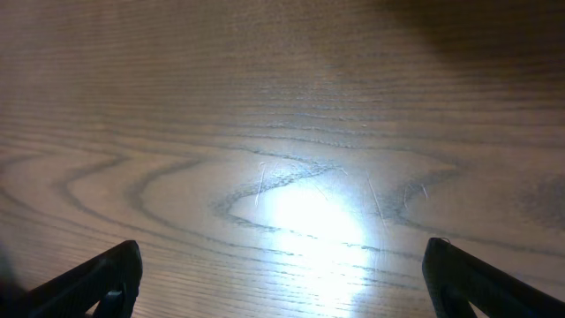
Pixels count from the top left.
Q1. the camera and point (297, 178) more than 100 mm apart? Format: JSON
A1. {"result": true}

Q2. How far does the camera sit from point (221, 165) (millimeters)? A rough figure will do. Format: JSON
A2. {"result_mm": 243}

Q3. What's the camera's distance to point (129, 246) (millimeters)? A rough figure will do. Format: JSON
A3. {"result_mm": 89}

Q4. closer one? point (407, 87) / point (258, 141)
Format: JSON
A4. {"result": "point (407, 87)"}

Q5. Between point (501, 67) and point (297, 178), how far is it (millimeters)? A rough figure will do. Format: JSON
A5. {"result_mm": 149}

